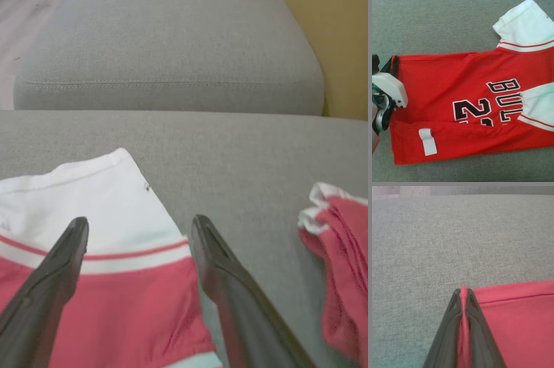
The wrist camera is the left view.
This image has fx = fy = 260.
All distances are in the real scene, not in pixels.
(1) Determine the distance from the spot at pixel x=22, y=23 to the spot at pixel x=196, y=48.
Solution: It's about 58.4 in.
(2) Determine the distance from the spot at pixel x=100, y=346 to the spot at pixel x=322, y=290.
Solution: It's about 6.0 in.
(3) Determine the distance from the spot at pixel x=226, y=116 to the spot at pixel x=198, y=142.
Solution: It's about 2.7 in.
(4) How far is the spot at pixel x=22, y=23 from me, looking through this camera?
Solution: Looks like 54.0 in.
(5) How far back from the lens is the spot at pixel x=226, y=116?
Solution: About 12.9 in from the camera.
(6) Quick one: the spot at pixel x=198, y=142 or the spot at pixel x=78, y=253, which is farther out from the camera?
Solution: My answer is the spot at pixel x=198, y=142.
